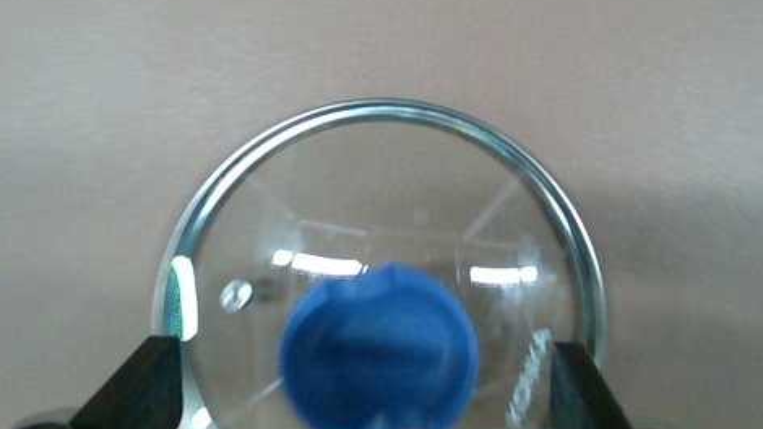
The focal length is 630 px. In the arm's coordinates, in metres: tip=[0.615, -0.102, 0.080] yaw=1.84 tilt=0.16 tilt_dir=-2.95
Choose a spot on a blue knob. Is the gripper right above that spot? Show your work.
Blue knob: at (380, 356)
Spot straight below the gripper: (371, 349)
Gap right in the picture: about 0.002 m
Gap up in the picture: about -0.003 m
Picture right, in the arm's axes = (cos(yaw), sin(yaw)) = (cos(1.84), sin(1.84)) = (-0.266, 0.964)
Picture up, in the arm's axes = (-sin(yaw), cos(yaw)) = (-0.964, -0.266)
Move = gap right * picture right + gap up * picture up = 0.002 * (-0.266, 0.964) + (-0.003) * (-0.964, -0.266) = (0.002, 0.003) m
New position = tip + move = (0.615, -0.102) + (0.002, 0.003) = (0.617, -0.099) m
Distance to move = sqrt(0.002^2 + 0.003^2) = 0.004 m
Lined up (within 0.02 m)? 0.004 < 0.02, so yes
